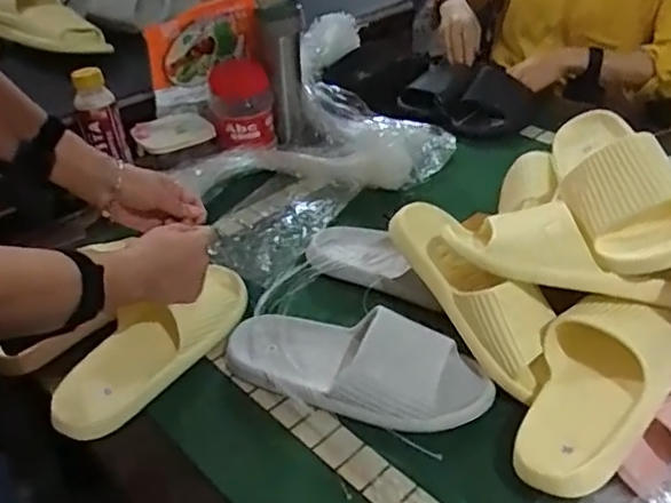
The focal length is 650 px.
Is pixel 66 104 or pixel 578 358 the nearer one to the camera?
pixel 578 358

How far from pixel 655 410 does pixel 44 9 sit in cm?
101.6

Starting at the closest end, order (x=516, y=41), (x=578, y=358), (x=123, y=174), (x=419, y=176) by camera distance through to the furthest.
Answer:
1. (x=578, y=358)
2. (x=123, y=174)
3. (x=419, y=176)
4. (x=516, y=41)

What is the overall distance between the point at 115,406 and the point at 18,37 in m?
0.710

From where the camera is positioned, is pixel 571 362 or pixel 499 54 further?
pixel 499 54

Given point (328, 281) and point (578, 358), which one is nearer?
point (578, 358)

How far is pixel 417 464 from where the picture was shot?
1.886ft

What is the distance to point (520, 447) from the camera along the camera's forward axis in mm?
554

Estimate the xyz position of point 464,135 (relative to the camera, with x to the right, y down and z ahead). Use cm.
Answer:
(20.7, -18.7, 105.2)

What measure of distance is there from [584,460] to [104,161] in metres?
0.540

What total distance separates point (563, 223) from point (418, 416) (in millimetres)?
225

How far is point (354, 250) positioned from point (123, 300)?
29.0 cm

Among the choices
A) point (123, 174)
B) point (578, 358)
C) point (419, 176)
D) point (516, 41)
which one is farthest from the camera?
point (516, 41)

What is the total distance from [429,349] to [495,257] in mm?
105

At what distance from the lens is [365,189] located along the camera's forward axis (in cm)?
93.3

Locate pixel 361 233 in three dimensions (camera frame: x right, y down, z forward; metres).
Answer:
(0.032, -0.022, 0.812)

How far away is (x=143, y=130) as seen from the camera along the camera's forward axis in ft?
3.141

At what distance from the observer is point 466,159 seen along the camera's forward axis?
99.2 cm

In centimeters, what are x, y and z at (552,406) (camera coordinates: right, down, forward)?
(19.1, 13.7, 57.6)

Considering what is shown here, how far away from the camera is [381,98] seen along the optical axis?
1.251 meters

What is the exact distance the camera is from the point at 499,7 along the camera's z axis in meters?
1.360

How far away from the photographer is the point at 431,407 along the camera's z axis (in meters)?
0.597

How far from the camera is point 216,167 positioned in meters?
0.922
